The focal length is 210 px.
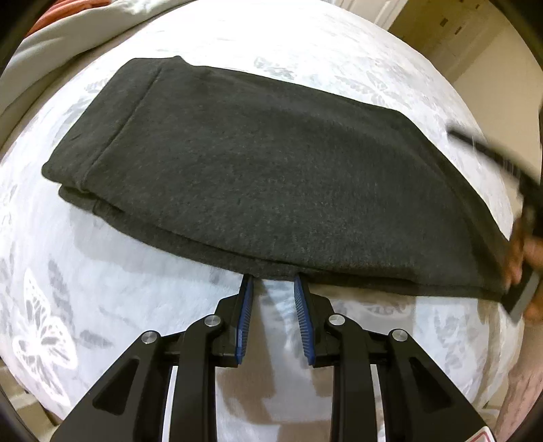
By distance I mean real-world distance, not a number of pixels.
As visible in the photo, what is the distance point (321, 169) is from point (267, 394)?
164mm

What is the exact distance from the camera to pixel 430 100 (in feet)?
1.14

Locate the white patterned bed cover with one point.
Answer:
(68,272)

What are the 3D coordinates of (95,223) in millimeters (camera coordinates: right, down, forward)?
(-130, -3, 111)

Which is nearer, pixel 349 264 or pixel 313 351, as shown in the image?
pixel 313 351

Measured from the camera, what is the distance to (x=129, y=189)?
0.339ft

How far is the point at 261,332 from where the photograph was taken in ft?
0.39

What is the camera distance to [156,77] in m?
0.12

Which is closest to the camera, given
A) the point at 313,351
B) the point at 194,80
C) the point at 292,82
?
the point at 313,351

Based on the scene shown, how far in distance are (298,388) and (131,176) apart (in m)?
0.17

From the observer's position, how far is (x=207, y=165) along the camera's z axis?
0.12 metres

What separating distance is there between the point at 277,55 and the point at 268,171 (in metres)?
0.24

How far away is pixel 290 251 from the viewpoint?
121 mm

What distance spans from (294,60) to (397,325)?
1.152 ft

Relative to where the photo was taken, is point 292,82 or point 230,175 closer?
point 230,175

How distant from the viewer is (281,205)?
12.9 centimetres

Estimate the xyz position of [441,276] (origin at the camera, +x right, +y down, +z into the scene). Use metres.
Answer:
(0.167, 0.048, 0.156)

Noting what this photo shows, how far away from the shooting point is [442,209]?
0.625ft
